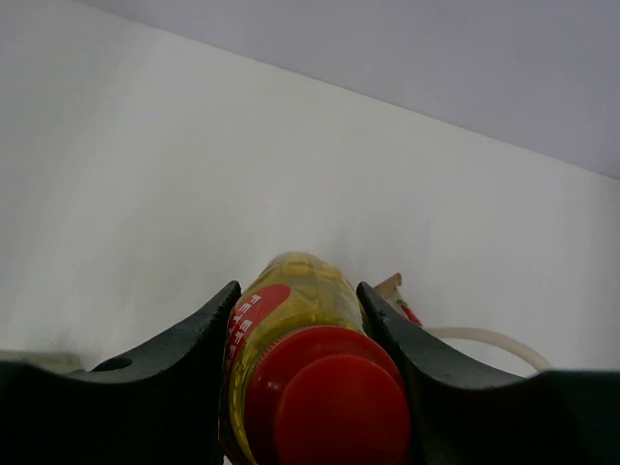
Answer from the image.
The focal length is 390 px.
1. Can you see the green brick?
no
2. Find the yellow bottle and give the pixel.
[299, 320]
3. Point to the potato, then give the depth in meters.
I can't find the potato in this picture.
4. Where along the depth axis is the point at [113, 165], counting from the camera?
Maybe 0.532 m.
5. is the camera less than 0.9 m away from the point at [26, 58]
yes
